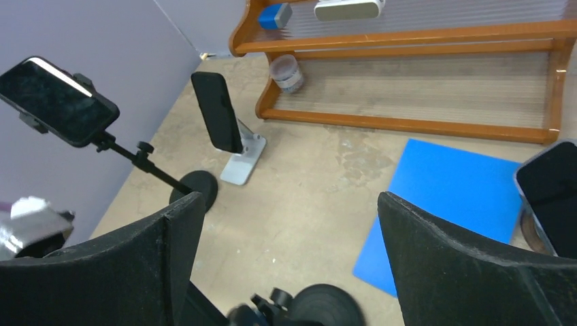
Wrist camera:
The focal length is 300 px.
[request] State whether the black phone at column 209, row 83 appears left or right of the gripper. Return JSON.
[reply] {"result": "left"}
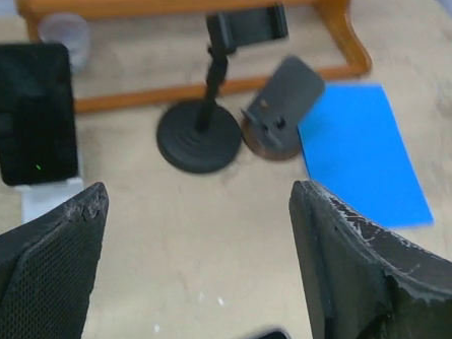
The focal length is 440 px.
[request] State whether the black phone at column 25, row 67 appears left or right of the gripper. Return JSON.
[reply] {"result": "left"}
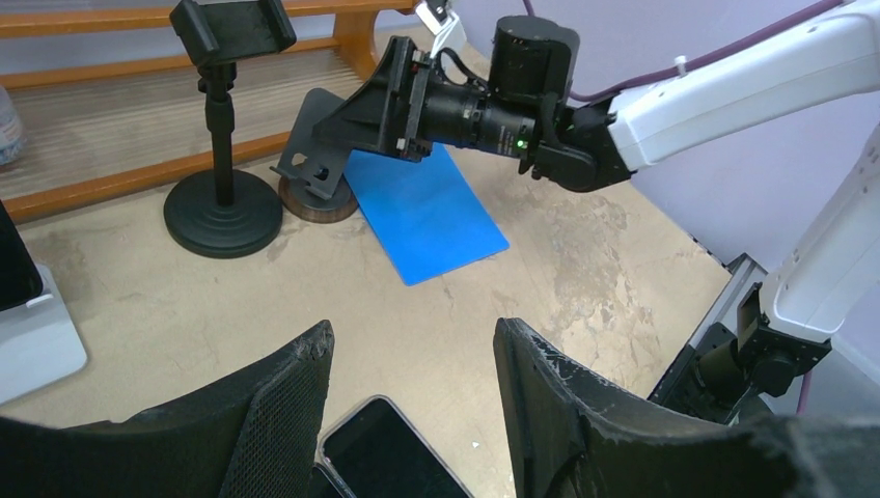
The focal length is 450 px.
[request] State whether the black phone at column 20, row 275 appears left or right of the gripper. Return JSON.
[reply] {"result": "left"}
